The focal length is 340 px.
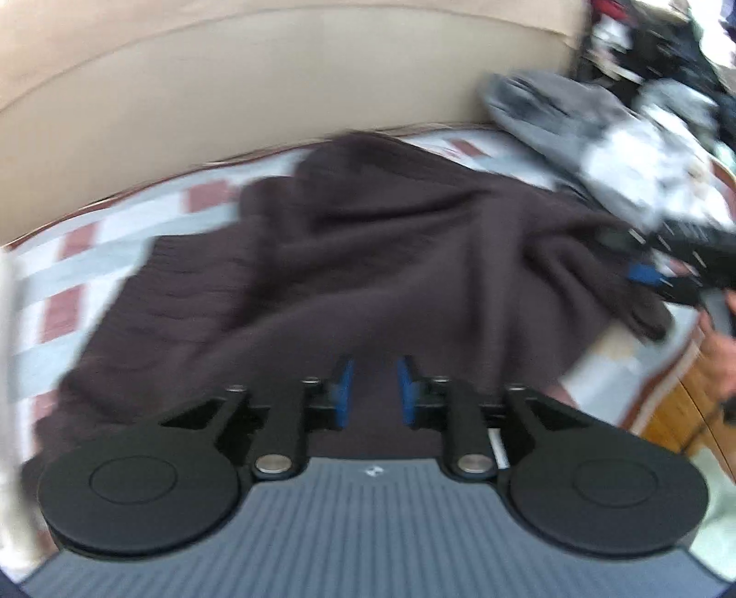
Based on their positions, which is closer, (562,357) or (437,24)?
(562,357)

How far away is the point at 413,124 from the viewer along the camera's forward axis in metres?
0.556

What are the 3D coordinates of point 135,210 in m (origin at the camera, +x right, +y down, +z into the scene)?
(-0.321, -0.113, 0.371)

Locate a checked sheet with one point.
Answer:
(69, 281)

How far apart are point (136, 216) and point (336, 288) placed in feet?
1.018

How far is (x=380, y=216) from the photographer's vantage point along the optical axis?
354mm

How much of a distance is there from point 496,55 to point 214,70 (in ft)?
1.623

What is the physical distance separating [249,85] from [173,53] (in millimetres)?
123

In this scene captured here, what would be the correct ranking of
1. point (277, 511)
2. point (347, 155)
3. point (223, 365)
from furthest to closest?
point (347, 155), point (223, 365), point (277, 511)

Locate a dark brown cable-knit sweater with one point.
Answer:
(350,258)

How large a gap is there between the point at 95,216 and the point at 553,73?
0.871 meters

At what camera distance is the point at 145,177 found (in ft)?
1.319

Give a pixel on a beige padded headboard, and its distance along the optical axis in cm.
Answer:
(276, 92), 41.3 cm

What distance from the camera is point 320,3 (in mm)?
333

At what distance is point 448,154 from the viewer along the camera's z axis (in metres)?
0.492

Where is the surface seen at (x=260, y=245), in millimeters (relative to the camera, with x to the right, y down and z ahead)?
(-92, -40, 268)

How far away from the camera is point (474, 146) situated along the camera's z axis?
521 millimetres

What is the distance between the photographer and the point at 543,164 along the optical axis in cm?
51.3

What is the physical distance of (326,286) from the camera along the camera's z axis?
0.925ft

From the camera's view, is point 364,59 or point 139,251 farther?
point 364,59
